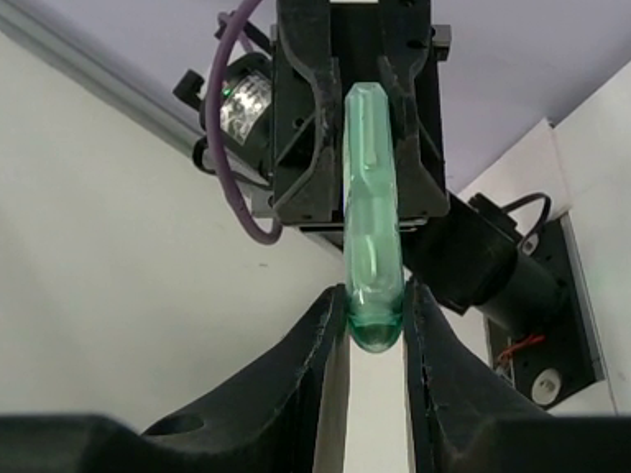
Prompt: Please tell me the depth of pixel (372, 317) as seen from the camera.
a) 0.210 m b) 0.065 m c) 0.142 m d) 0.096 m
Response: c

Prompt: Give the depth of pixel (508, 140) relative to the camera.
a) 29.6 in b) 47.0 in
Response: a

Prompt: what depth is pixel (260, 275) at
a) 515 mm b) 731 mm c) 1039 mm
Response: c

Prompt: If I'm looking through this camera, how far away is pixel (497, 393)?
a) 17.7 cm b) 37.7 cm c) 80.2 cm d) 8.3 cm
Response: d

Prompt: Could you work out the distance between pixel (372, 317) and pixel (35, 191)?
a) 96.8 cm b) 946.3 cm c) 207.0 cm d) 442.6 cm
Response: a

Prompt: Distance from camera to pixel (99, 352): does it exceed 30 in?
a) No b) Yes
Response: b

